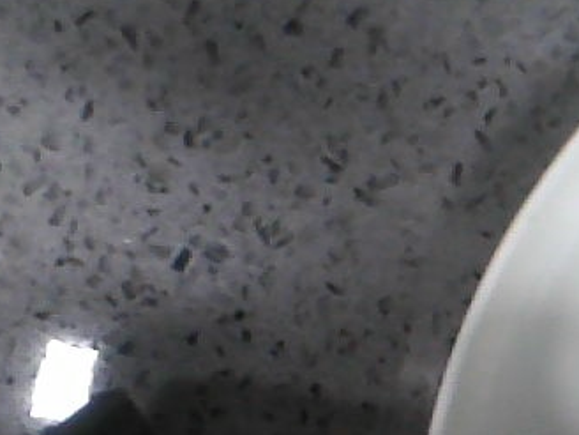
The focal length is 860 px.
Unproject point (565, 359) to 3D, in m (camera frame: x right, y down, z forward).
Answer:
(0.040, 0.021, 0.123)

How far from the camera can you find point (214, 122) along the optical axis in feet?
0.419

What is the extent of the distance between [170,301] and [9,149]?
3.1 cm

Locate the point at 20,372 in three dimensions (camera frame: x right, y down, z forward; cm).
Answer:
(-3.8, 2.2, 12.8)

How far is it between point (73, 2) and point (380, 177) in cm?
5.0

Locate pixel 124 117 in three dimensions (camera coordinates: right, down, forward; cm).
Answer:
(-2.3, -1.4, 12.8)

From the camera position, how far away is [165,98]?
12.8 centimetres

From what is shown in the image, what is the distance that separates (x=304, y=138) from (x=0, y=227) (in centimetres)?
4.5

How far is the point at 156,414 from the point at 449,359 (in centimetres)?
4.3

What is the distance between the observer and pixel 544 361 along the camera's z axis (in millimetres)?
123

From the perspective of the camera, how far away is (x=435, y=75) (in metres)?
0.126

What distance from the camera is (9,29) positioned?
0.424ft

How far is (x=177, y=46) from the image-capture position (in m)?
0.128

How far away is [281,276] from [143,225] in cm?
2.1

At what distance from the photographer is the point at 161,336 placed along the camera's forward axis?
0.127 metres

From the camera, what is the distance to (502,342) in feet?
0.387

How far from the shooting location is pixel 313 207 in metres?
0.127

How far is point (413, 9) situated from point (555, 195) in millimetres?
36
